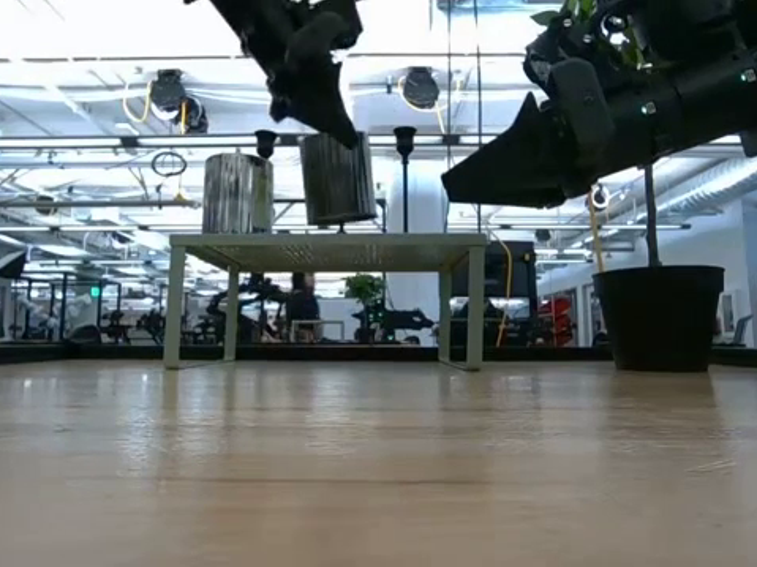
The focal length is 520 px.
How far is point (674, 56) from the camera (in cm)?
35.4
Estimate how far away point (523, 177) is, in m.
0.338
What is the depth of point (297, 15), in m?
0.486
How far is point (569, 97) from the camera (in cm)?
27.8
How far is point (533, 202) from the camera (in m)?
0.405
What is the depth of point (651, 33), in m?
0.344
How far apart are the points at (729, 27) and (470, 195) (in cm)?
19.4
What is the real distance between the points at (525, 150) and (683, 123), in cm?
10.0
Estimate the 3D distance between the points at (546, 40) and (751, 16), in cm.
12.9
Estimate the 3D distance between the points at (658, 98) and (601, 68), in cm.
4.2
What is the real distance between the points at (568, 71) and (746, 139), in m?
0.161
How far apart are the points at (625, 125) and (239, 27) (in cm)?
35.5
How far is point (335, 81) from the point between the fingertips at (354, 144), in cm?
6.4
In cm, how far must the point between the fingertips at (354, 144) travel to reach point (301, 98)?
7.3
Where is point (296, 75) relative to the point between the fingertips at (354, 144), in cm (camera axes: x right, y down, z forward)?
-4.7, -3.5, -9.2
